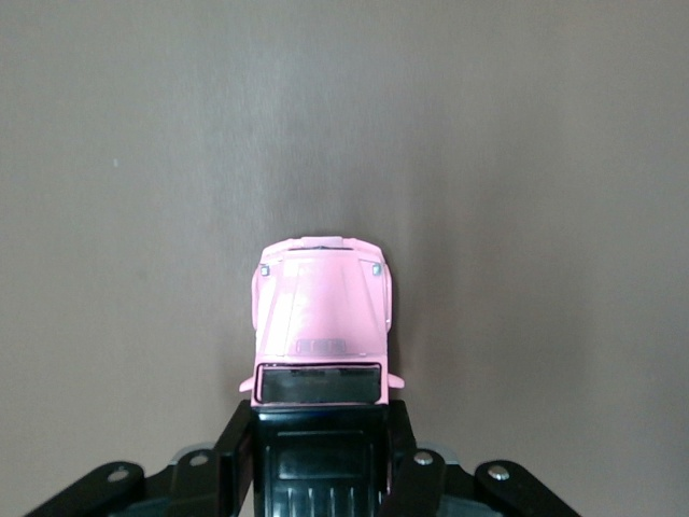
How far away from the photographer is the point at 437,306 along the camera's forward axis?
17.1 centimetres

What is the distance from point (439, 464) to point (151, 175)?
14.9cm

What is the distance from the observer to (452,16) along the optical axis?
16.0 cm

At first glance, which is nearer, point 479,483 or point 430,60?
point 479,483

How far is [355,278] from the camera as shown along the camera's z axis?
14.3cm

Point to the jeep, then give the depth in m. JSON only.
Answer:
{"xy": [321, 312], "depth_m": 0.139}

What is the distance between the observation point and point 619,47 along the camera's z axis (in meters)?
0.160

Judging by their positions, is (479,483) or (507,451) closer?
(479,483)

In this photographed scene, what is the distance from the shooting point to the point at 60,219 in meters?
0.170

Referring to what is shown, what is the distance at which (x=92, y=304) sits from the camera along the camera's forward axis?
0.174 meters

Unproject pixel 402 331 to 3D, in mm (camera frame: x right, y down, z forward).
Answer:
(22, 28, 172)

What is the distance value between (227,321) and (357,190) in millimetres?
76

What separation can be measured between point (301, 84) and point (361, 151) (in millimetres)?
35

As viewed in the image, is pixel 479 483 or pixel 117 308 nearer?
pixel 479 483

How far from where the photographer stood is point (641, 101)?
0.531ft

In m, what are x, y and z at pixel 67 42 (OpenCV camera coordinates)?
(-0.111, -0.087, 0.163)

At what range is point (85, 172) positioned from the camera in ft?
0.552

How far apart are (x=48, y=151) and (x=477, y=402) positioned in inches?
8.04
